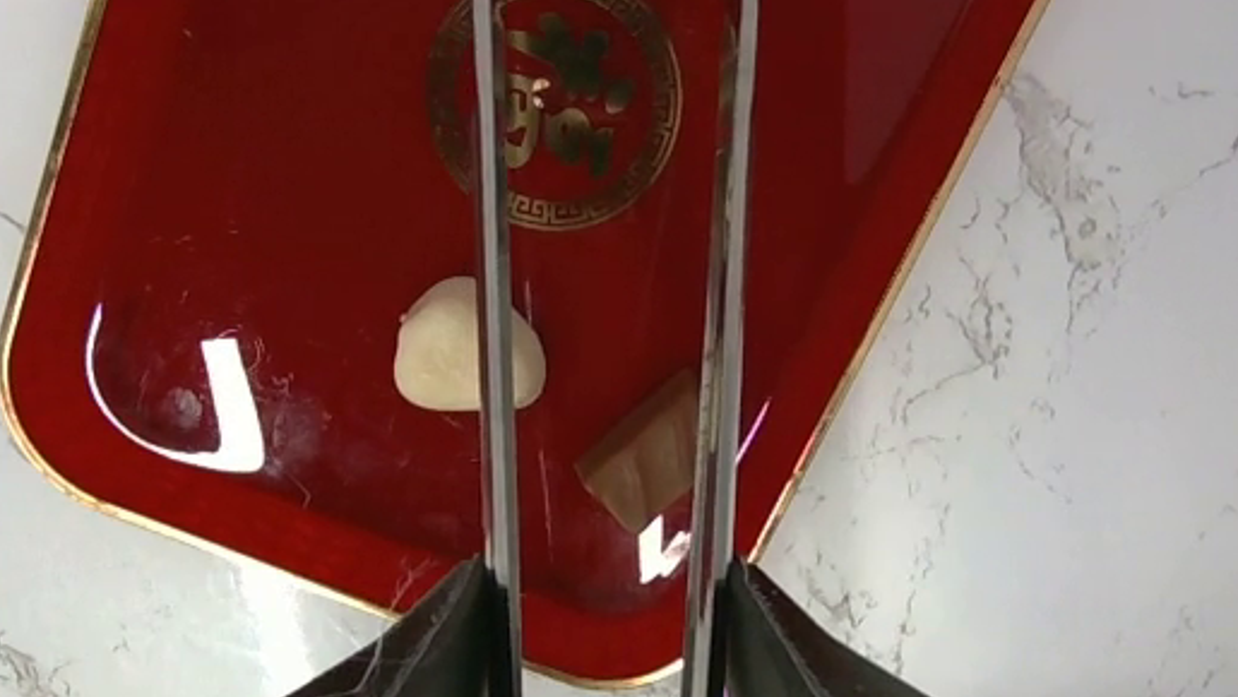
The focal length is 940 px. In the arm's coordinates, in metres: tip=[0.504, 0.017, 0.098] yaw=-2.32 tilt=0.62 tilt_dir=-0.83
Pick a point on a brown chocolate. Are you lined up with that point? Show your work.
Brown chocolate: pixel (635, 472)
Going straight down, the gripper lands at: (591, 478)
Gap right in the picture ≈ 0.009 m
Gap up in the picture ≈ 0.002 m
Picture right, in the arm's axes = (cos(yaw), sin(yaw)) = (cos(-2.32), sin(-2.32)) = (-0.681, -0.732)
Picture up, in the arm's axes = (-sin(yaw), cos(yaw)) = (0.732, -0.681)
Move = gap right × picture right + gap up × picture up = 0.009 × (-0.681, -0.732) + 0.002 × (0.732, -0.681) = (-0.005, -0.008) m
Goal = tip + move = (0.504, 0.017) + (-0.005, -0.008) = (0.499, 0.009) m
Length of the move = √((-0.005)² + (-0.008)²) = 0.009 m
Lined up (within 0.02 m)? 0.009 < 0.02, so yes
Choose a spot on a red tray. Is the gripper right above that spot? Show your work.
Red tray: pixel (256, 200)
Going straight down, the gripper lands at: (591, 478)
Gap right in the picture ≈ -0.073 m
Gap up in the picture ≈ 0.061 m
Picture right, in the arm's axes = (cos(yaw), sin(yaw)) = (cos(-2.32), sin(-2.32)) = (-0.681, -0.732)
Picture up, in the arm's axes = (-sin(yaw), cos(yaw)) = (0.732, -0.681)
Move = gap right × picture right + gap up × picture up = -0.073 × (-0.681, -0.732) + 0.061 × (0.732, -0.681) = (0.094, 0.012) m
Goal = tip + move = (0.504, 0.017) + (0.094, 0.012) = (0.598, 0.029) m
Length of the move = √(0.094² + 0.012²) = 0.095 m
Lined up (within 0.02 m)? 0.095 ≥ 0.02, so no
